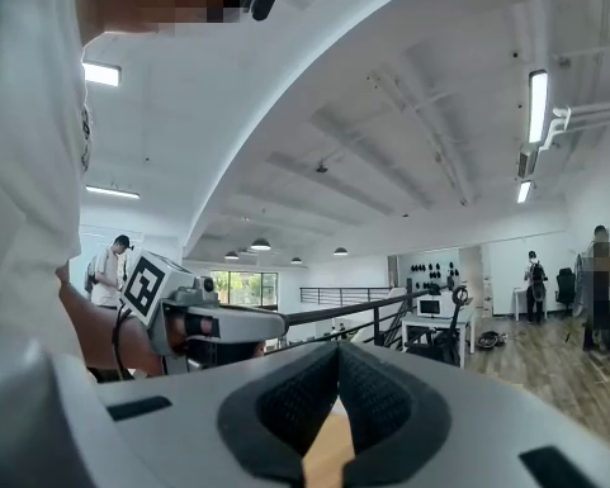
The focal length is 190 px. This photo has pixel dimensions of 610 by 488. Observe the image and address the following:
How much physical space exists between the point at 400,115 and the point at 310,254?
6.378 meters

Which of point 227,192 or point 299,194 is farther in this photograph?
point 299,194

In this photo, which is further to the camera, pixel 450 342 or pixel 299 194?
pixel 299 194

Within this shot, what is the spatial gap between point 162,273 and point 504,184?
5.999 metres

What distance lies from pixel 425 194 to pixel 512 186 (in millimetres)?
2433

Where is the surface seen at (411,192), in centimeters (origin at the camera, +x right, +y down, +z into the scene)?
(272.5, -138.4, 438.2)

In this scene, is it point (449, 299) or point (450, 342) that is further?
point (449, 299)

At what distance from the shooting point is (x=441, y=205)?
517.3cm

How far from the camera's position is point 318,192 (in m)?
4.977

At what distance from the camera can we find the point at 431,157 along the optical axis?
3.037m

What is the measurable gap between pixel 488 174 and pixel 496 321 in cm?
368.6

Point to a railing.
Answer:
(353, 314)

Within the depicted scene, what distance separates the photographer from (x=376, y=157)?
3416mm

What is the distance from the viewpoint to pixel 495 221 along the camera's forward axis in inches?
148.15

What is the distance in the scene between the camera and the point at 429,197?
4.781m

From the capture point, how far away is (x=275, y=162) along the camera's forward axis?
3663 millimetres

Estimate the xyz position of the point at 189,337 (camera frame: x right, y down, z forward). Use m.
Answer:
(-0.133, 0.103, 0.192)

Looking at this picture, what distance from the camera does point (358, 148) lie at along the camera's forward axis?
3.131 metres
